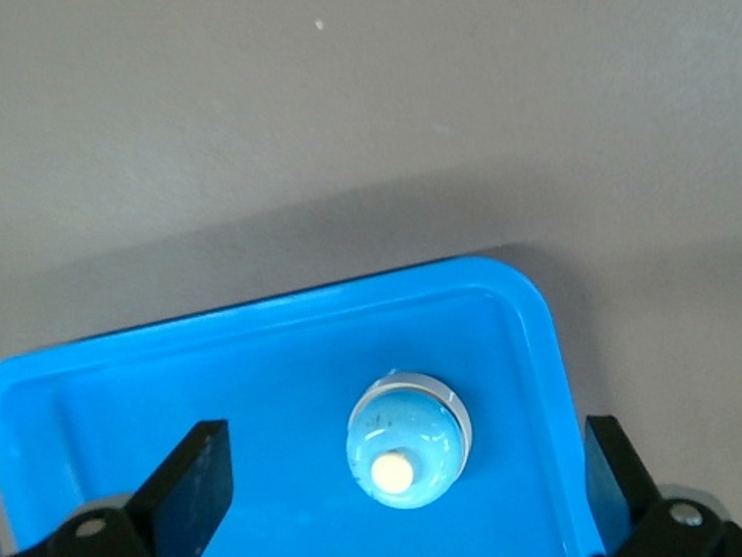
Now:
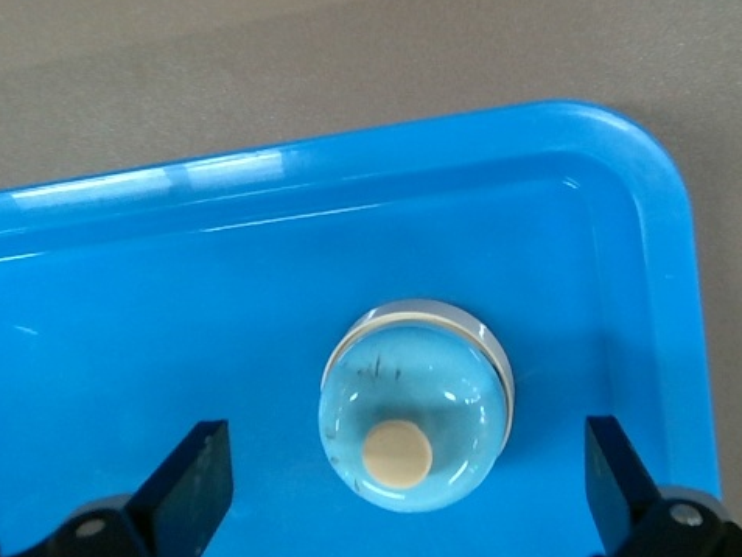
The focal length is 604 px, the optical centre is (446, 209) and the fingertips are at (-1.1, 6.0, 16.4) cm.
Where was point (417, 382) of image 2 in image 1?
[402, 427]
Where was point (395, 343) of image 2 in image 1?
[388, 404]
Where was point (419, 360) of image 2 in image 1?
[403, 414]
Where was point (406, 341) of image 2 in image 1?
[395, 402]
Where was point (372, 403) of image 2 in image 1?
[376, 442]
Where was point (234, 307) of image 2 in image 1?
[288, 383]
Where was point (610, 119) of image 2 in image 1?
[504, 267]
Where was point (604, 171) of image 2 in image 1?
[503, 299]
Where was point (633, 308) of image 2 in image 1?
[532, 380]
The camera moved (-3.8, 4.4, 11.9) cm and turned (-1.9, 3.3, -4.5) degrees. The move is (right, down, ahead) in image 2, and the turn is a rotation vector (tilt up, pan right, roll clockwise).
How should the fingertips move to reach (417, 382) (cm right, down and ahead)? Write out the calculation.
Same point in image 1: (402, 427)
Lens distortion: small
With the camera's turn undone = (402, 427) rotated by (1.9, -3.3, 4.5) degrees = (351, 401)
Parallax in x = 351 - 417 = -66 px
Pixels from centre = 351 - 446 = -95 px
Depth = (focal length * move right - pixels from centre * move ahead) / parallax = (604 * (-3.8) - (-95) * 11.9) / (-66) = (-2295.2 - (-1130.5)) / (-66) = -1164.7 / (-66) = 17.6 cm
Right of the camera = (x - centre x) * depth / focal length = (417 - 446) * 17.6 / 604 = -0.8 cm
Down from the camera = (y - centre y) * depth / focal length = (382 - 209) * 17.6 / 604 = 5.0 cm
Offset = (right, down, depth) - fingertips = (-0.8, 5.0, 17.6) - (-1.1, 6.0, 16.4) = (0.3, -1.0, 1.2) cm
Would the fingertips close on that exact spot? maybe
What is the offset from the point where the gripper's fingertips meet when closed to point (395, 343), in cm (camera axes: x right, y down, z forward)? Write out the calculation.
Same point in image 1: (388, 404)
Lens distortion: small
With the camera's turn undone = (388, 404) rotated by (1.9, -3.3, 4.5) degrees = (339, 377)
Parallax in x = 339 - 395 = -56 px
Pixels from centre = 339 - 446 = -107 px
Depth = (focal length * move right - pixels from centre * move ahead) / parallax = (604 * (-3.8) - (-107) * 11.9) / (-56) = (-2295.2 - (-1273.3)) / (-56) = -1021.9 / (-56) = 18.2 cm
Right of the camera = (x - centre x) * depth / focal length = (395 - 446) * 18.2 / 604 = -1.5 cm
Down from the camera = (y - centre y) * depth / focal length = (343 - 209) * 18.2 / 604 = 4.0 cm
Offset = (right, down, depth) - fingertips = (-1.5, 4.0, 18.2) - (-1.1, 6.0, 16.4) = (-0.4, -2.0, 1.8) cm
Would the fingertips close on that exact spot? no
